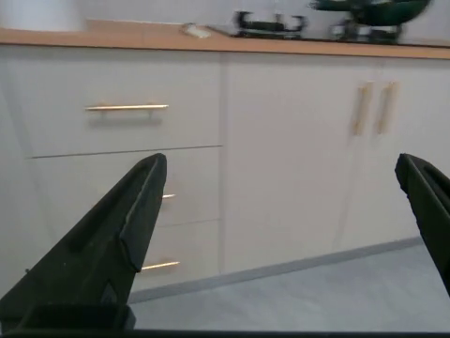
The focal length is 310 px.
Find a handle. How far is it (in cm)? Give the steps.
Location: (390, 90)
Endpoints: (380, 134), (393, 82)
Size in the image = √((393 - 380)² + (134 - 82)²) = 54 px
Physical size ≈ 15.1 cm
Distance = focal length × physical size / size in the image = 310 × 15.1 / 54 = 86.7 cm
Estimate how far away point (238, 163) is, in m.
0.789
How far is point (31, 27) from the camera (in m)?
0.539
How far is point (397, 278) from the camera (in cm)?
117.2
